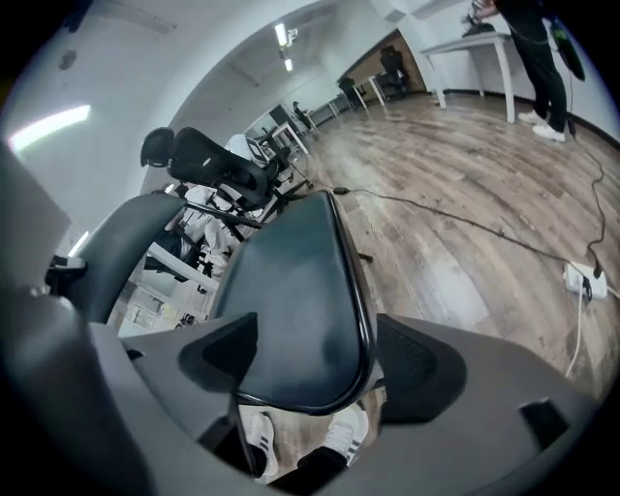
Q1. Can you tell how far pixel column 222, row 260 is from the camera?
A1. 153 cm

Q2. please estimate depth for pixel column 327, row 189
A2. 126 cm

